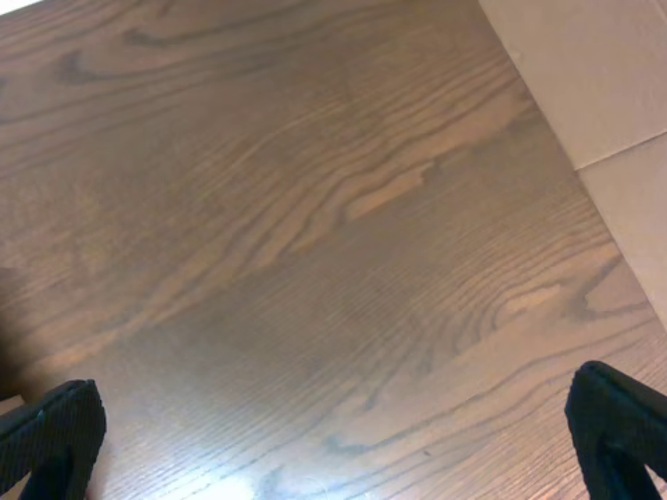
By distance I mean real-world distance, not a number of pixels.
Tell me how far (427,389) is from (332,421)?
0.104 meters

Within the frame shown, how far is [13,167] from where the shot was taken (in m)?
0.427

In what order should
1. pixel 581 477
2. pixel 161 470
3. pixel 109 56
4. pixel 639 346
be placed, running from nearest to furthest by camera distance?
pixel 581 477 < pixel 161 470 < pixel 109 56 < pixel 639 346

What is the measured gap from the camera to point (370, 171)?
0.494 meters

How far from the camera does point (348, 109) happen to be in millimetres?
498

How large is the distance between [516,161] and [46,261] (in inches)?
20.14

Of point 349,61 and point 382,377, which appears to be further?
point 349,61

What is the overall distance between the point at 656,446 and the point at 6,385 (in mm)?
495

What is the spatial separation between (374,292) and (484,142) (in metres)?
0.218

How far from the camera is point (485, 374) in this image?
19.24 inches

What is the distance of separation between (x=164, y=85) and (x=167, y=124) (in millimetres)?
43

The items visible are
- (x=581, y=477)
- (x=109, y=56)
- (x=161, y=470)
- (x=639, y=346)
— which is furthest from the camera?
(x=639, y=346)

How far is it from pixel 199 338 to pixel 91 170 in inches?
7.87

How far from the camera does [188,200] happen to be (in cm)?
45.4

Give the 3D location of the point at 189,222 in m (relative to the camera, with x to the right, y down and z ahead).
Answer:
(-0.146, -0.027, 0.452)

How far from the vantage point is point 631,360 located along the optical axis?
20.57 inches

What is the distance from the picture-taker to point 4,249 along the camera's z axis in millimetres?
416

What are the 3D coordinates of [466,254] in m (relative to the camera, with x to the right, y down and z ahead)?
(0.146, 0.005, 0.502)

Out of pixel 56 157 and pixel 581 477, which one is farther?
pixel 56 157

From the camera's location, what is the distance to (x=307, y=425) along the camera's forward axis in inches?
17.64

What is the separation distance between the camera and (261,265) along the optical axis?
45.9 centimetres

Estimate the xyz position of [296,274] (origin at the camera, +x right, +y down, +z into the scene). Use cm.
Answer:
(-3.8, 2.5, 46.5)

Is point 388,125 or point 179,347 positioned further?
point 388,125
